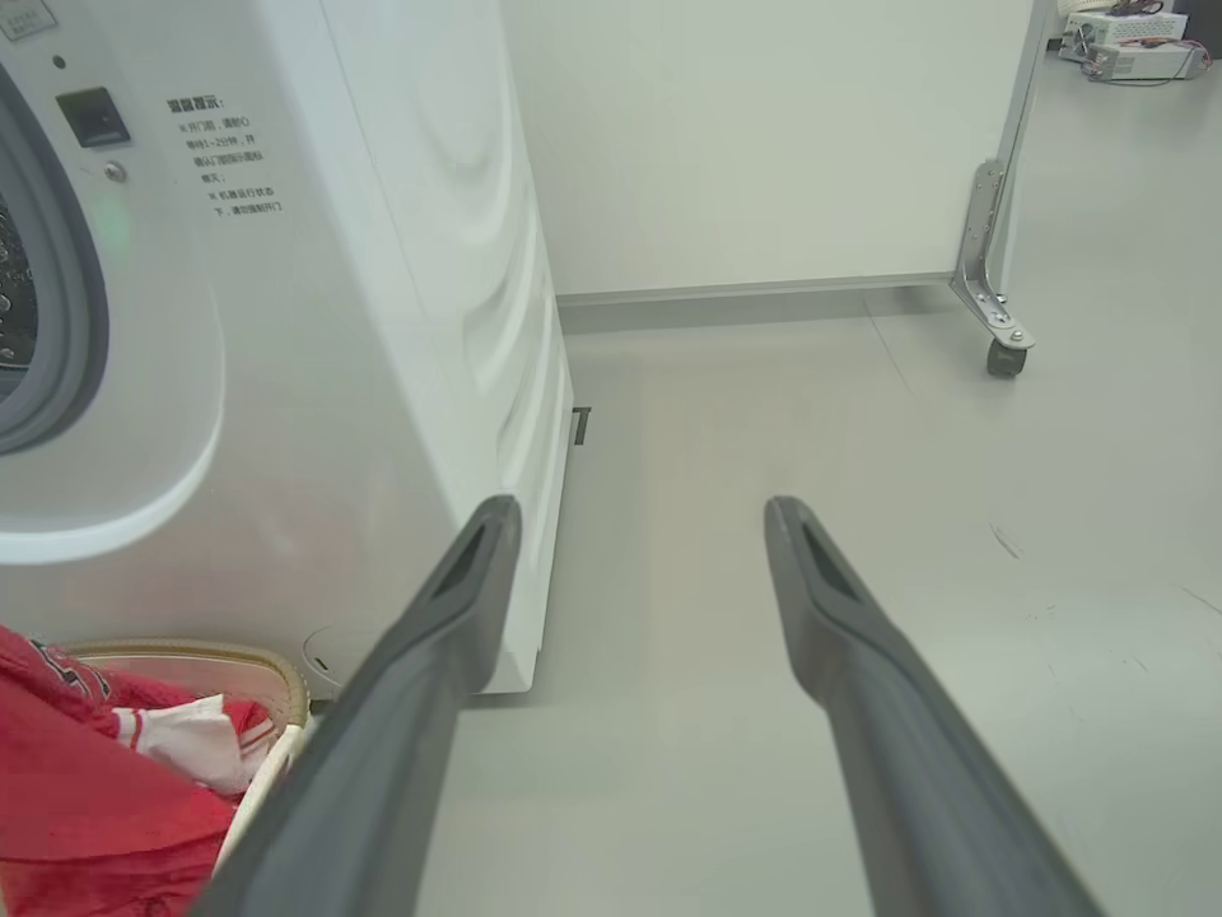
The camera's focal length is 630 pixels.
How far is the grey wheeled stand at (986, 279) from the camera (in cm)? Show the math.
Actual size ≈ 25.1 cm
Edge pixels: (972, 189), (1003, 378)
Size in the image = √((1003 - 972)² + (378 - 189)²) = 192 px
Distance from the camera = focal length · actual size / size in the image = 630 · 25.1 / 192 = 82.4 cm
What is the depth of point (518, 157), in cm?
56.7
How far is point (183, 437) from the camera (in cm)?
34.6
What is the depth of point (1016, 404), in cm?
76.4
